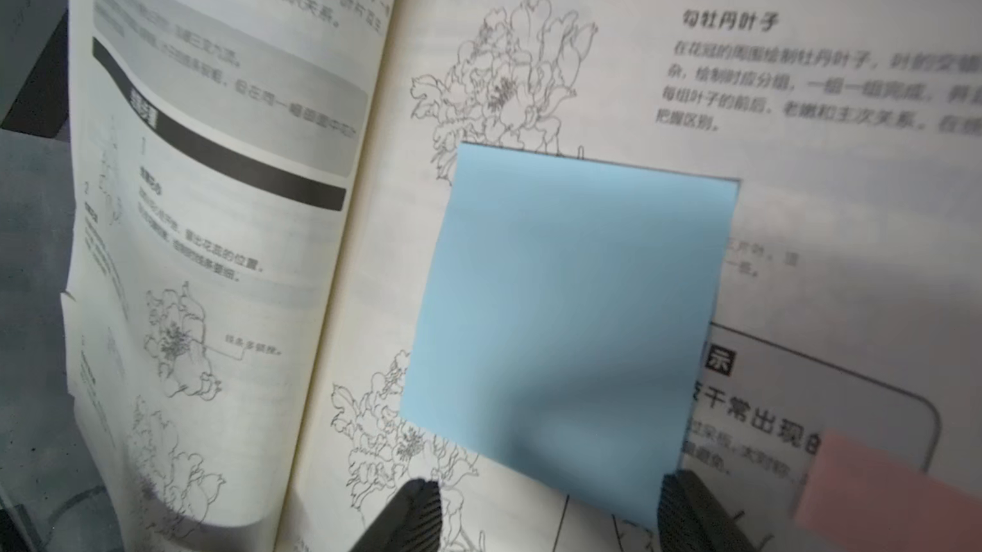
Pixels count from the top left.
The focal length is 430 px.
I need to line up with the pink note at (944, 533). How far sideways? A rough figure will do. right by 70 millimeters
